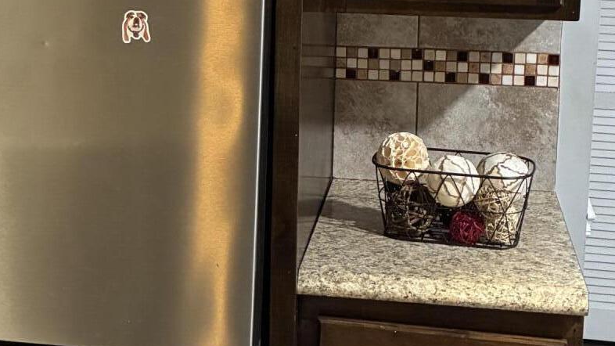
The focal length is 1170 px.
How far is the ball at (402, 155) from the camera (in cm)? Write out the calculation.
Opposite edges: (374, 158), (429, 158)
Physical size ≈ 10.4 cm
Size in the image = 429 - 374 = 55 px
Depth = focal length · physical size / size in the image = 1170 · 10.4 / 55 = 221.2 cm
